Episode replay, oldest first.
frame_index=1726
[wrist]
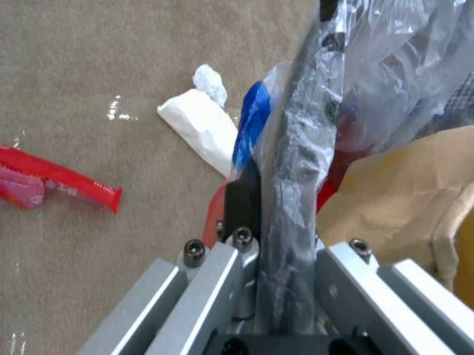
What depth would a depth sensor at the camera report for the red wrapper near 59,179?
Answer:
Maybe 36.1 cm.
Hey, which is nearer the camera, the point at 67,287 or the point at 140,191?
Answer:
The point at 67,287, by the look of it.
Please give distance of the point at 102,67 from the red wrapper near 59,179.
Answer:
Straight line: 20.7 cm.
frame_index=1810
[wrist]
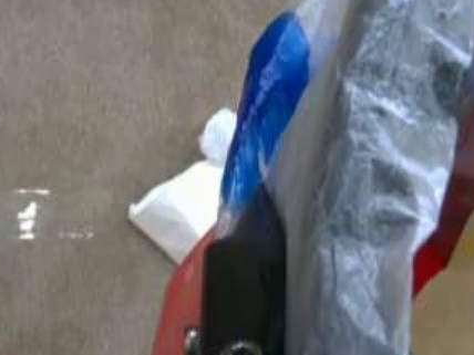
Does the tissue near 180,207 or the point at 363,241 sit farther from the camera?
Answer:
The more distant is the tissue near 180,207.
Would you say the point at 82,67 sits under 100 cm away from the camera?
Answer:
Yes
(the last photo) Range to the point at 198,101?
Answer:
Depth: 67.3 cm.
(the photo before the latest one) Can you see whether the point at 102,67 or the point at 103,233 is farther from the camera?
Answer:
That would be the point at 102,67.
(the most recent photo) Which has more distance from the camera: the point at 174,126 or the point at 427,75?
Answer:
The point at 174,126 is further away.
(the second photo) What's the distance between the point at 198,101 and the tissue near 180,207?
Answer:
roughly 16.3 cm
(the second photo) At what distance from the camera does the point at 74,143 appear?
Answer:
I'd say 56.7 cm.
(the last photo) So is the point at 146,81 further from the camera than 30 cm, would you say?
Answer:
Yes
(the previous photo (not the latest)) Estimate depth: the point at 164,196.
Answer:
It's roughly 46.7 cm from the lens.
